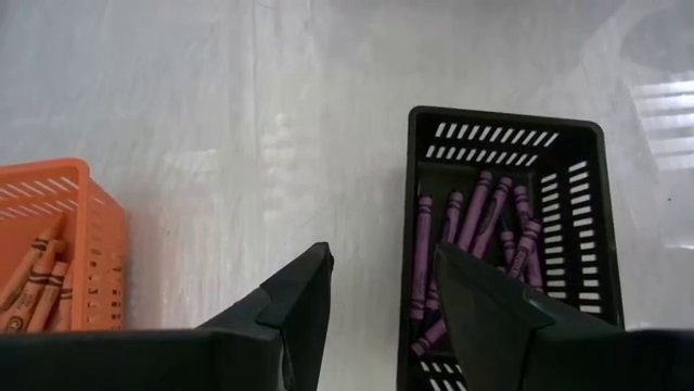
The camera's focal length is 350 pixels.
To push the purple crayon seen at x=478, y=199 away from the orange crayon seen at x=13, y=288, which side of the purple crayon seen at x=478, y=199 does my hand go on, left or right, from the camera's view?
left

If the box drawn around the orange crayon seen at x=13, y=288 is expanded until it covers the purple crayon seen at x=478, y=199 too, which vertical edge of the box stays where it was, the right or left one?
left

